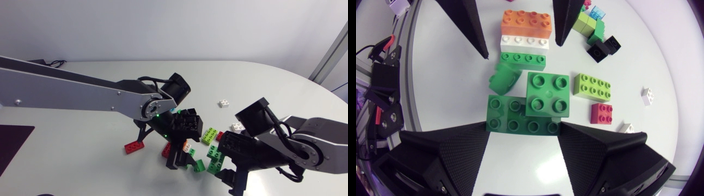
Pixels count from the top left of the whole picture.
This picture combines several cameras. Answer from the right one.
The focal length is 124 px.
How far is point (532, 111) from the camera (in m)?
0.091
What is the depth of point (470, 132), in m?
0.074
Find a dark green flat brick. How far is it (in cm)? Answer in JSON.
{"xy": [514, 120], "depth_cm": 10.6}
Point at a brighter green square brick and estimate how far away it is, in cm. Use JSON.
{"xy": [547, 95], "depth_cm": 9.4}
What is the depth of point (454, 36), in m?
0.186
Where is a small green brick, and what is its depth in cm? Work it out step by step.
Location: (502, 79)
Edge pixels: (494, 73), (514, 85)
Span in pixels = sqrt((514 - 494)^2 + (85 - 73)^2) = 23 px
Physical span: about 2.4 cm
Distance = focal length * physical span / span in pixels = 124 * 2.4 / 23 = 12.9 cm
